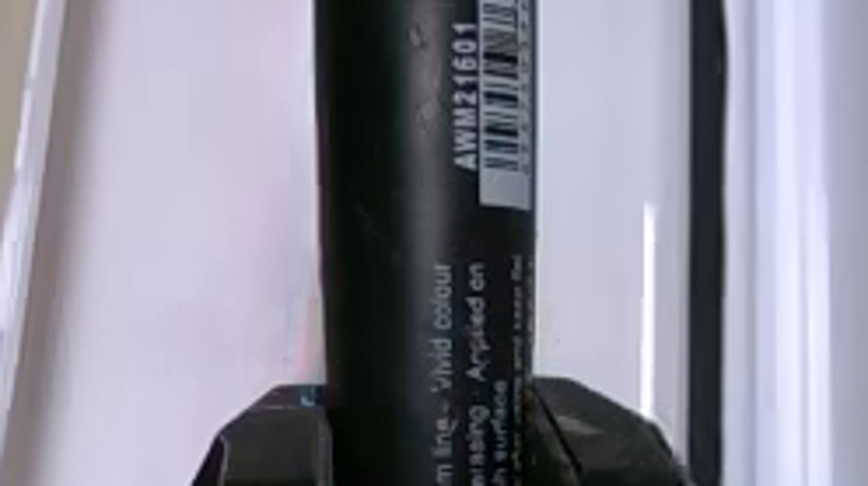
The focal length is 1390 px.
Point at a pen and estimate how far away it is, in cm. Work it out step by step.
Location: (432, 211)
Edges: (326, 368), (529, 365)
Apparent size = √((529 - 326)² + (368 - 365)²) = 203 px
True size ≈ 1.6 cm
Depth = focal length · true size / apparent size = 1390 · 1.6 / 203 = 11.0 cm
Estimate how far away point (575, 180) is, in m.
0.18
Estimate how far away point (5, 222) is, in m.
0.17
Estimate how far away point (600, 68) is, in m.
0.18
